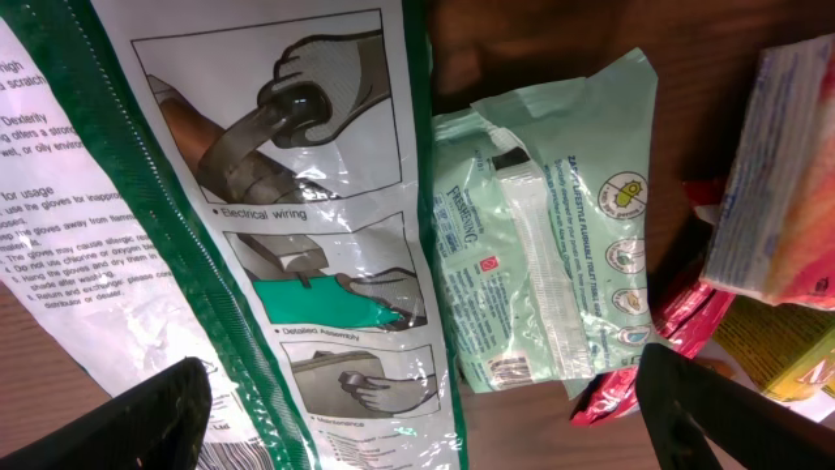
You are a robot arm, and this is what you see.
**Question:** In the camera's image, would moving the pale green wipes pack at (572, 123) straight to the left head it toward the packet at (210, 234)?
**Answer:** yes

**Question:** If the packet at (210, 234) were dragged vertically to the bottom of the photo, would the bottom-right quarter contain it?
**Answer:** no

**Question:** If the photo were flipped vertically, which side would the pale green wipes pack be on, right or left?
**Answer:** right

